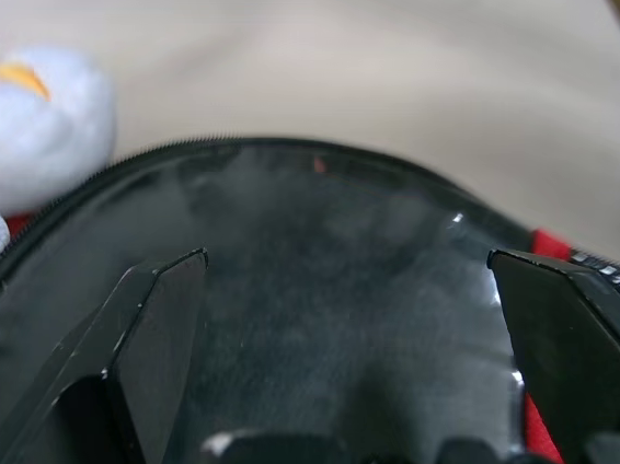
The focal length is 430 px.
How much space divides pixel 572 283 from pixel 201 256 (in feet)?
0.246

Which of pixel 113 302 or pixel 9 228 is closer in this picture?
pixel 113 302

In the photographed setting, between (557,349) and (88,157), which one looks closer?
(557,349)

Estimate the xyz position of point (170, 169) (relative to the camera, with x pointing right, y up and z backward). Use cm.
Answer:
(-5.5, 2.5, -17.2)

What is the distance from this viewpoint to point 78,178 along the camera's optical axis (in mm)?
157

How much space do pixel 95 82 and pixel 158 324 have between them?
0.418 ft

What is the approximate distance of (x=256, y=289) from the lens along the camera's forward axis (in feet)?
0.480

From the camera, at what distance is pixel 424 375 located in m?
0.134

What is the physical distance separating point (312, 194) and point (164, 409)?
10.7 cm

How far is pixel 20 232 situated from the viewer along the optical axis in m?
0.146

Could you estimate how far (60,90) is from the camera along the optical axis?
0.489 feet

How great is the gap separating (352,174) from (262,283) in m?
0.056

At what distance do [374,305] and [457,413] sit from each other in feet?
0.135

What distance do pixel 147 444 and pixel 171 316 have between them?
2.1 cm

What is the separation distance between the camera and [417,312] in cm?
14.7

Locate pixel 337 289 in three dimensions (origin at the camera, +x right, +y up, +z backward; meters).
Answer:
(0.010, -0.020, -0.150)

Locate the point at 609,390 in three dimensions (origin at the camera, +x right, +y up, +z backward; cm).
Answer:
(4.5, -2.4, -6.4)

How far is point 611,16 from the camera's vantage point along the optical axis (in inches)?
14.42

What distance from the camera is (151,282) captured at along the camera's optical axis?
73mm

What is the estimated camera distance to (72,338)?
64mm
